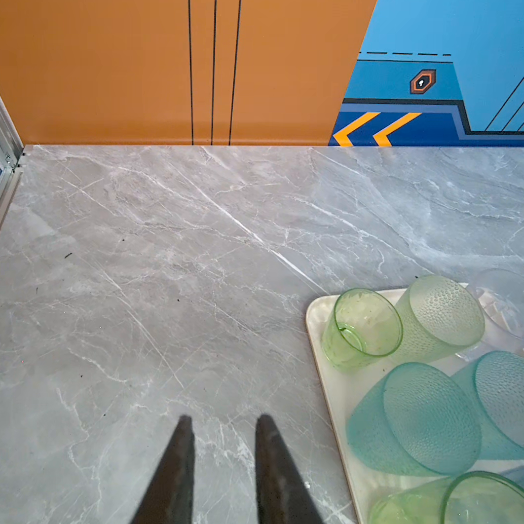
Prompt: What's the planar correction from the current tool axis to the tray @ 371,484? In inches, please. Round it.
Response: right: 6 in, down: 11 in

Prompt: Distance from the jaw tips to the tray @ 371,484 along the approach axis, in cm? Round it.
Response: 14 cm

